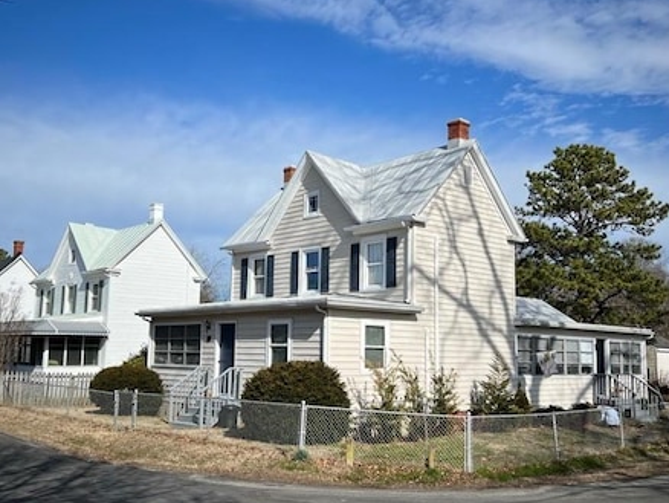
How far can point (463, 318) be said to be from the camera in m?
23.8

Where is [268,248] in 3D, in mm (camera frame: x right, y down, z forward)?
(-2503, -110, 26944)

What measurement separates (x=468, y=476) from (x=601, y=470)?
3.59 meters

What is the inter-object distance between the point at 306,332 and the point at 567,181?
2591 cm

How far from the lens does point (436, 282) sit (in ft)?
75.2

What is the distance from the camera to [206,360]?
23786mm

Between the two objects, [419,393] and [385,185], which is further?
[385,185]

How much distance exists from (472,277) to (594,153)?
20159 mm

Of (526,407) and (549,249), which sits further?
(549,249)

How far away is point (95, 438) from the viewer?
59.0ft

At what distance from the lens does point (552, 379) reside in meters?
27.6

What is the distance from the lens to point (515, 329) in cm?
2625

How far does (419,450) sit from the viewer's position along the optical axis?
16198mm

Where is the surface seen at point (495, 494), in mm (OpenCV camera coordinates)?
(2795, 4214, 12357)

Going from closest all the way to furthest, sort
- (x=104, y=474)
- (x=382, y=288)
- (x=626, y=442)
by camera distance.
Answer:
1. (x=104, y=474)
2. (x=626, y=442)
3. (x=382, y=288)

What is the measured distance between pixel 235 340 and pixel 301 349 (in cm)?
316

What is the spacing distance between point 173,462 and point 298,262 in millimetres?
11769

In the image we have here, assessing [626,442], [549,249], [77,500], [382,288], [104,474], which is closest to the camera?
[77,500]

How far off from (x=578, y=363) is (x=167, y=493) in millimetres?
21746

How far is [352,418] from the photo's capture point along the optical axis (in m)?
17.2

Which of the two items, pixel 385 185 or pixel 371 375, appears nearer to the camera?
pixel 371 375

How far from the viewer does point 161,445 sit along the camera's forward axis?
1678cm

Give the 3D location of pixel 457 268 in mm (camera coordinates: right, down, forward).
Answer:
(4091, 564, 23833)
